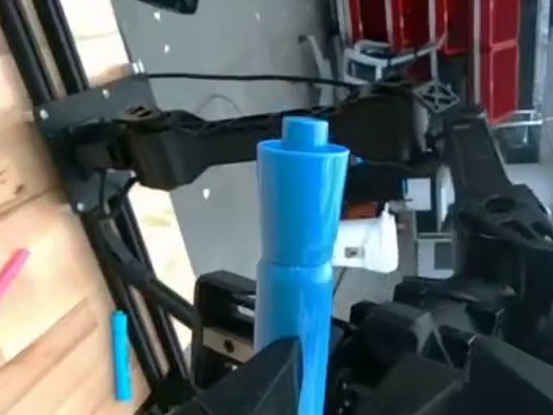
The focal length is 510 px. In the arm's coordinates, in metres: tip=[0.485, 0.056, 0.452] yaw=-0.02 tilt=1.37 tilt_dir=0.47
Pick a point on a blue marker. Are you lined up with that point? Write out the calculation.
Blue marker: pixel (302, 255)
Going straight down, the gripper lands at: (317, 363)
Offset right in the image: about -0.011 m
Offset up in the image: about 0.023 m
Image right, in the arm's axes = (cos(yaw), sin(yaw)) = (cos(-0.02), sin(-0.02)) = (1.000, -0.020)
Image up, in the arm's axes = (-sin(yaw), cos(yaw)) = (0.020, 1.000)
Move = offset right * image right + offset up * image up = -0.011 * (1.000, -0.020) + 0.023 * (0.020, 1.000) = (-0.011, 0.023) m
Target = tip + move = (0.485, 0.056) + (-0.011, 0.023) = (0.474, 0.079) m
Length of the move = sqrt((-0.011)^2 + 0.023^2) = 0.025 m
Lined up (within 0.02 m)? 0.025 >= 0.02, so no
